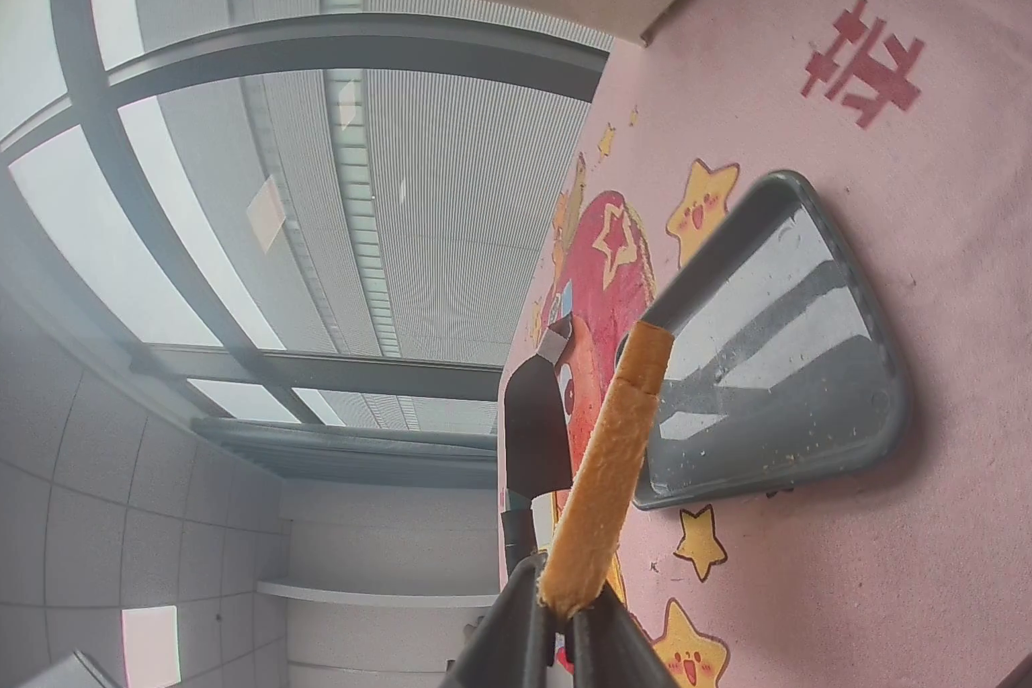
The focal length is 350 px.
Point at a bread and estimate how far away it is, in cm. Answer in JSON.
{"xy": [587, 533], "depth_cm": 6.7}
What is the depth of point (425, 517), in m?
3.522
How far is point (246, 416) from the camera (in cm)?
198.5
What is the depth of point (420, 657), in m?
2.975
